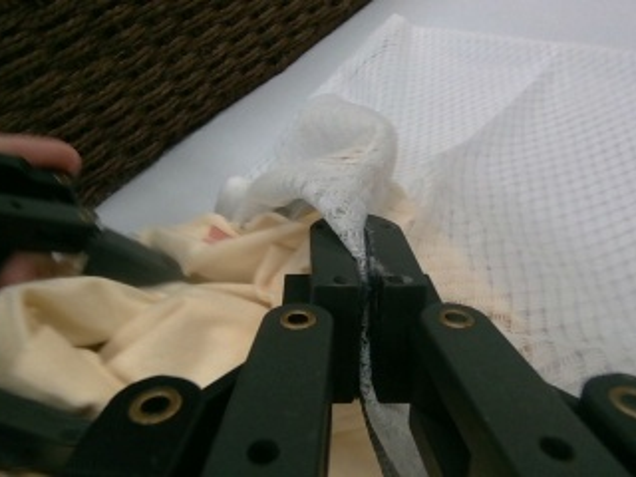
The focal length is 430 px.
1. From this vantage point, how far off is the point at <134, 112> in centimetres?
The range from the camera to the point at <134, 112> is 27.5 cm.
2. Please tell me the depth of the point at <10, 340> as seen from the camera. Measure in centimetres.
The depth of the point at <10, 340> is 9.4 cm.
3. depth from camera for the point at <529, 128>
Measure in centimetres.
From where the picture was taken, the point at <529, 128> is about 23.1 cm away.
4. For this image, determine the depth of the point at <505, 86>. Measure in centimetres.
The photo places the point at <505, 86> at a depth of 26.0 cm.
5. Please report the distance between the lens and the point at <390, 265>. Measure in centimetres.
The estimated depth of the point at <390, 265> from the camera is 8.4 cm.
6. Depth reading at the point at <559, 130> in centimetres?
From the look of it, the point at <559, 130> is 22.4 cm from the camera.
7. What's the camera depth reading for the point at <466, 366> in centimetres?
The point at <466, 366> is at a depth of 6.1 cm.
